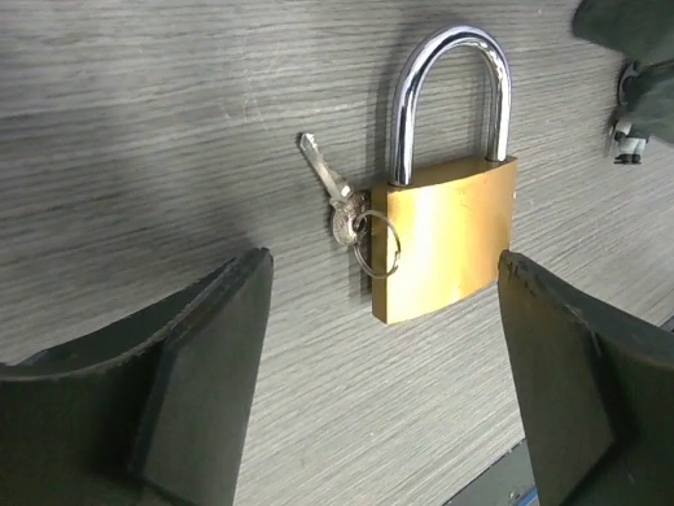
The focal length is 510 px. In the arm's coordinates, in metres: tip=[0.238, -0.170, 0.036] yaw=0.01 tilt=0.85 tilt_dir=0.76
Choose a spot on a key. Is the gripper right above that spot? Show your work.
Key: pixel (348, 201)
Spot straight below the gripper: (337, 233)
Offset right in the picture: about 0.004 m
Offset up in the picture: about 0.010 m
Picture right, in the arm's axes = (cos(yaw), sin(yaw)) = (cos(0.01), sin(0.01)) = (1.000, 0.010)
Picture up, in the arm's axes = (-sin(yaw), cos(yaw)) = (-0.010, 1.000)
Move = offset right * picture right + offset up * picture up = 0.004 * (1.000, 0.010) + 0.010 * (-0.010, 1.000) = (0.004, 0.010) m
Target = tip + move = (0.238, -0.170) + (0.004, 0.010) = (0.242, -0.160) m
Distance to move = sqrt(0.004^2 + 0.010^2) = 0.011 m
Lined up (within 0.02 m)? 0.011 < 0.02, so yes
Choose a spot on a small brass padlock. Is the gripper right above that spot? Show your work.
Small brass padlock: pixel (449, 210)
Spot straight below the gripper: (337, 233)
Offset right in the picture: about 0.036 m
Offset up in the picture: about 0.004 m
Picture right, in the arm's axes = (cos(yaw), sin(yaw)) = (cos(0.01), sin(0.01)) = (1.000, 0.010)
Picture up, in the arm's axes = (-sin(yaw), cos(yaw)) = (-0.010, 1.000)
Move = offset right * picture right + offset up * picture up = 0.036 * (1.000, 0.010) + 0.004 * (-0.010, 1.000) = (0.036, 0.004) m
Target = tip + move = (0.238, -0.170) + (0.036, 0.004) = (0.274, -0.166) m
Distance to move = sqrt(0.036^2 + 0.004^2) = 0.036 m
Lined up (within 0.02 m)? 0.036 >= 0.02, so no
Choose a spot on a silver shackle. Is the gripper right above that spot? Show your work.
Silver shackle: pixel (445, 39)
Spot straight below the gripper: (337, 233)
Offset right in the picture: about 0.037 m
Offset up in the picture: about 0.061 m
Picture right, in the arm's axes = (cos(yaw), sin(yaw)) = (cos(0.01), sin(0.01)) = (1.000, 0.010)
Picture up, in the arm's axes = (-sin(yaw), cos(yaw)) = (-0.010, 1.000)
Move = offset right * picture right + offset up * picture up = 0.037 * (1.000, 0.010) + 0.061 * (-0.010, 1.000) = (0.036, 0.061) m
Target = tip + move = (0.238, -0.170) + (0.036, 0.061) = (0.274, -0.109) m
Distance to move = sqrt(0.036^2 + 0.061^2) = 0.071 m
Lined up (within 0.02 m)? 0.071 >= 0.02, so no
